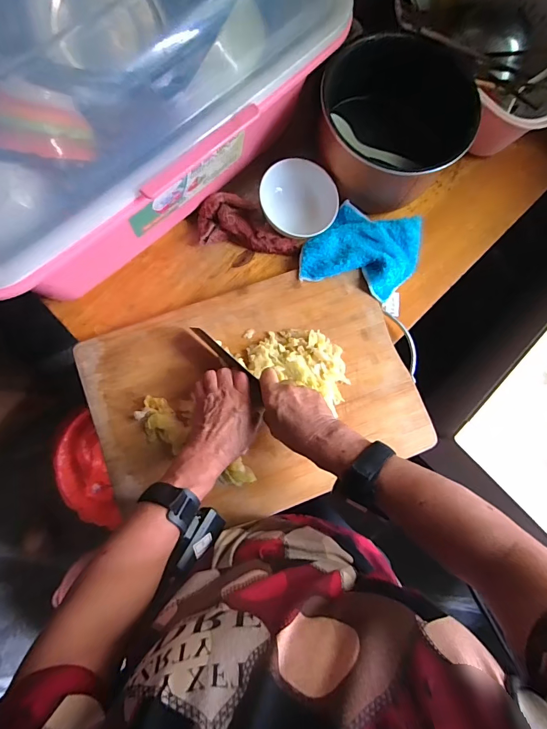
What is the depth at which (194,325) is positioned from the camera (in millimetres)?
546

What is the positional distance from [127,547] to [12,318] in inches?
42.09

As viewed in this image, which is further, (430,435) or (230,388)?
(430,435)

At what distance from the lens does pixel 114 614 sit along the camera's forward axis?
0.30m

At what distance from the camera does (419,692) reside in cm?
19.3

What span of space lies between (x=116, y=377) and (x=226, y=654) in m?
0.40

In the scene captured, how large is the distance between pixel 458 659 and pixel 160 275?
544mm

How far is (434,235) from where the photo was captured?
0.63m

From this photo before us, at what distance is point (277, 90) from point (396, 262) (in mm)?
277

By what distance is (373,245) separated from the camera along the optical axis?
0.58m

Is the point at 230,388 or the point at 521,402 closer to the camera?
the point at 230,388

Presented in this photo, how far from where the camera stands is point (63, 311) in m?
0.55

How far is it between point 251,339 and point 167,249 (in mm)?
195

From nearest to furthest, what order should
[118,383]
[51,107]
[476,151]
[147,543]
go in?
[147,543] → [51,107] → [118,383] → [476,151]

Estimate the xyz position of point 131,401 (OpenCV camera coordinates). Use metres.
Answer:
(-0.194, 0.051, 0.524)

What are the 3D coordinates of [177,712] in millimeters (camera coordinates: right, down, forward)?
(-46, 167, 184)

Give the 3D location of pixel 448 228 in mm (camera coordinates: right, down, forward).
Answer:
(289, -225, 633)

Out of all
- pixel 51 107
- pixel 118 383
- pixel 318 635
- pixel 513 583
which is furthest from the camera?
pixel 118 383

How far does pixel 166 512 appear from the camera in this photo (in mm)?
376

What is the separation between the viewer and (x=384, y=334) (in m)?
0.57

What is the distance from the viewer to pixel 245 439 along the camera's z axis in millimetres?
464

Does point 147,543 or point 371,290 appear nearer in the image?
point 147,543

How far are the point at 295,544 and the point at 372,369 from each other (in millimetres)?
272
